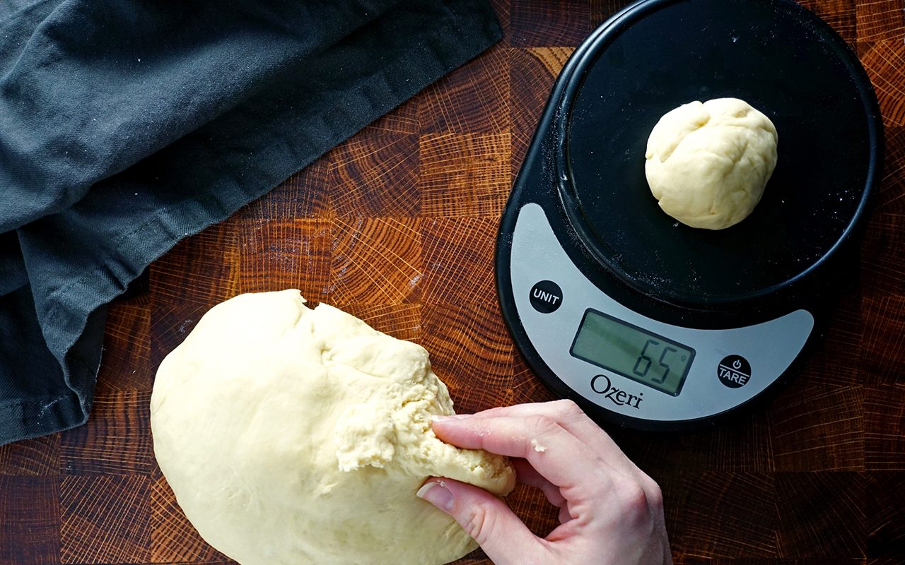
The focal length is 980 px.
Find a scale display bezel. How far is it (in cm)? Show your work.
Position in the image: (640, 354)
Edge pixels: (575, 330), (687, 374)
Apparent size = √((687 − 575)² + (374 − 330)²) = 120 px
Actual size ≈ 5.6 cm
Depth = focal length × actual size ÷ apparent size = 980 × 5.6 ÷ 120 = 45.7 cm
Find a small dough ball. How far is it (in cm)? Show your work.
Position in the image: (710, 162)
Edge pixels: (661, 207), (761, 113)
Apparent size = √((761 − 661)² + (207 − 113)²) = 137 px
Actual size ≈ 6.0 cm
Depth = focal length × actual size ÷ apparent size = 980 × 6.0 ÷ 137 = 42.9 cm
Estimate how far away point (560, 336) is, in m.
0.46
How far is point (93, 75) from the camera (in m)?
0.47
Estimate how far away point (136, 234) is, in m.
0.48
